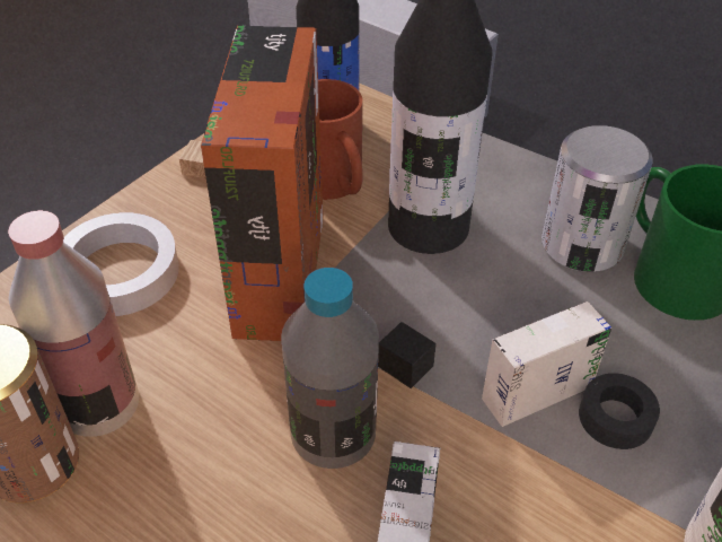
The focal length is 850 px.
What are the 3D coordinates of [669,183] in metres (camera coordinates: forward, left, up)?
(0.696, -0.251, 0.071)

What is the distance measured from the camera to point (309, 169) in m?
0.66

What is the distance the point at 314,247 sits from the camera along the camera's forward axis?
0.73m

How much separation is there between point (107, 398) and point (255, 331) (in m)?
0.13

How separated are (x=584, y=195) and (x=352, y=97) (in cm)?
24.1

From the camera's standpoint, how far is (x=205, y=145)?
558 mm

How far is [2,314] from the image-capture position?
0.72 metres

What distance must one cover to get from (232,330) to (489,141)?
35.6cm

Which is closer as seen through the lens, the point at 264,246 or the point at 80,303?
the point at 80,303

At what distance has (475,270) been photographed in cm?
75.7

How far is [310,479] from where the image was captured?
0.61m

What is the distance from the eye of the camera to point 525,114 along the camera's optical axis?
7.134 feet

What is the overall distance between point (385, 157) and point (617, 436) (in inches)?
14.90

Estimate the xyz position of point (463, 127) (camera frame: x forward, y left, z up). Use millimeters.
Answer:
(675, -81, 114)

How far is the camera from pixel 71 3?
2.56 metres

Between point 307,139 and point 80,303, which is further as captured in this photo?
point 307,139

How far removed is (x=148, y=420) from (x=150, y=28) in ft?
6.68

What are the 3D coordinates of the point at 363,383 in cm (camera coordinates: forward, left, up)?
(55.9, -0.2, -7.3)

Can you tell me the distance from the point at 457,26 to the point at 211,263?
0.985 ft

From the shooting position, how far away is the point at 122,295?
0.70 meters
